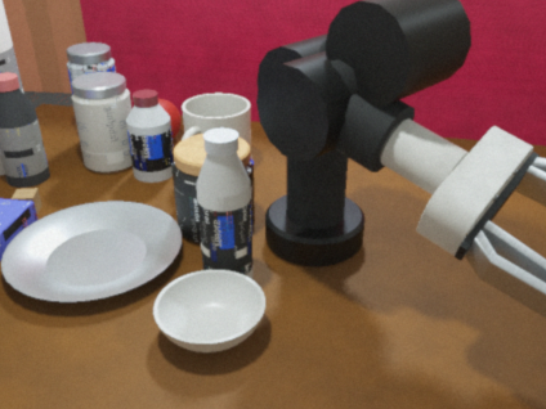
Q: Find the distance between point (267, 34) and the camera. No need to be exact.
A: Looks like 105 cm.
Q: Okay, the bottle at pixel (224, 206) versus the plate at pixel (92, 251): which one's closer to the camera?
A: That would be the bottle.
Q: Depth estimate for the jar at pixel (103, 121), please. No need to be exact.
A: That's 73 cm.
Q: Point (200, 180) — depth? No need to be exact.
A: About 51 cm from the camera.
